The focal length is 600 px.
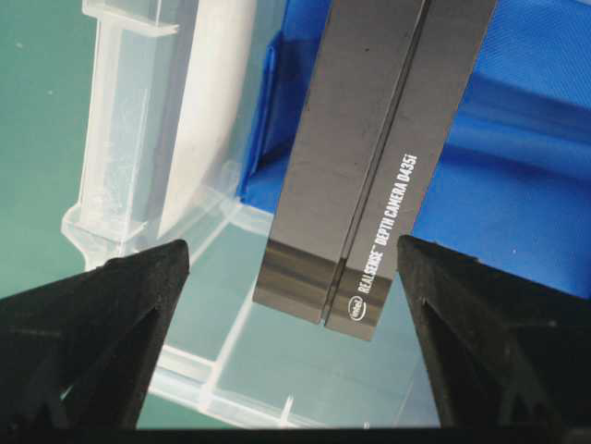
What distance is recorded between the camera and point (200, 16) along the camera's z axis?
0.644 ft

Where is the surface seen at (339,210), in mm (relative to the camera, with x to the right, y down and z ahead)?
(18, -8, 232)

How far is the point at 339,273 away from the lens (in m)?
0.242

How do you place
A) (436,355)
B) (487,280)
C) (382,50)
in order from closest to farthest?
1. (487,280)
2. (436,355)
3. (382,50)

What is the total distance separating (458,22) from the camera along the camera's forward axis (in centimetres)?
19.9

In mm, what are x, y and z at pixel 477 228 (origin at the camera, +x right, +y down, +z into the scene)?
(94, -1, 302)

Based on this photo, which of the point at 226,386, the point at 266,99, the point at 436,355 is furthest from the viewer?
the point at 266,99

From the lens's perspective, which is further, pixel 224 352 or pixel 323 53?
pixel 224 352

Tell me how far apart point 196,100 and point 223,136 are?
4.8cm

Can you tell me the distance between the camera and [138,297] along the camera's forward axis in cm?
12.1

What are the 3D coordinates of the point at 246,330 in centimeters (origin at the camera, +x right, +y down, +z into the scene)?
(-2.1, 4.6, 27.6)

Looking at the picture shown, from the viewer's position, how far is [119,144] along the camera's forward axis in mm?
190

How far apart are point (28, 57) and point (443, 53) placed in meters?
0.284

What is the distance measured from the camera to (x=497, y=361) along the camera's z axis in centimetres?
9.5

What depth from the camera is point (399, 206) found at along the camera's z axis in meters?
0.226

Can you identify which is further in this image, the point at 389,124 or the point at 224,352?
the point at 224,352

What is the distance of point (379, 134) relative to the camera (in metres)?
0.218

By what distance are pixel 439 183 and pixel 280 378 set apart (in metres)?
0.123

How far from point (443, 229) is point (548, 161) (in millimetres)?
59

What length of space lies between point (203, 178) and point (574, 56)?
17.3 centimetres

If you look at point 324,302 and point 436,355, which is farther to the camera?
point 324,302

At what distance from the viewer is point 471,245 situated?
30.6 centimetres

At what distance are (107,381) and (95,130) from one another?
9.4 cm
